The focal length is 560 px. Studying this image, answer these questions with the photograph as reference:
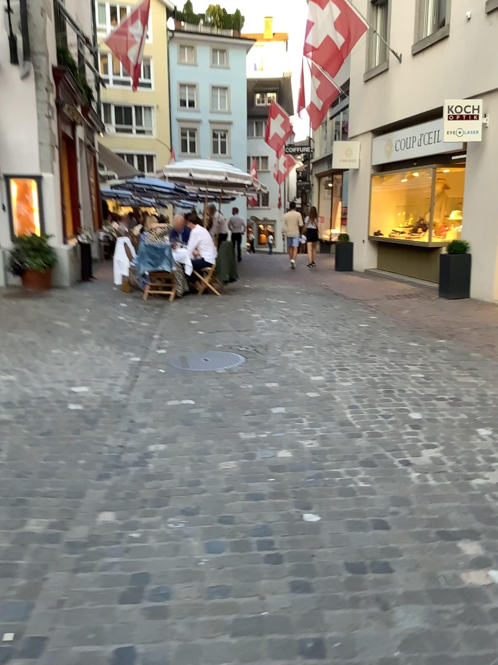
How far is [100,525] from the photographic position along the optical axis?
2.47 m

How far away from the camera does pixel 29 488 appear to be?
2758 mm

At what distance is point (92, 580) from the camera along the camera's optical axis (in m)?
2.10

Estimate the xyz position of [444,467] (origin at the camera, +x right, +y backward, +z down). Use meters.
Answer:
(1.04, -2.98, 0.72)

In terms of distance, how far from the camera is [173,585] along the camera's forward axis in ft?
6.75

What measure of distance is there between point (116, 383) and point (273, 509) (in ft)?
7.37

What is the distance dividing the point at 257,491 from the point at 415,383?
216 centimetres

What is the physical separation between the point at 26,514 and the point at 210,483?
0.87 metres

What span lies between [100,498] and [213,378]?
1.99 m

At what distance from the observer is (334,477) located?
2.86 metres

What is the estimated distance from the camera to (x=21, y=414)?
12.1 feet

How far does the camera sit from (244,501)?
2645 millimetres

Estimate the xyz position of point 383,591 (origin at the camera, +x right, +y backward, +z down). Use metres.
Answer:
(0.49, -2.01, 0.93)

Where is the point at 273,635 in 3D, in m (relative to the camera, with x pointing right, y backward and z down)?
(0.08, -1.81, 0.98)

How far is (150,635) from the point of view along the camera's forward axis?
1.81 m

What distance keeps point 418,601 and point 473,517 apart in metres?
0.69

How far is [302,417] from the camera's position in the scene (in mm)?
3712

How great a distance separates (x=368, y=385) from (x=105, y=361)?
91.1 inches
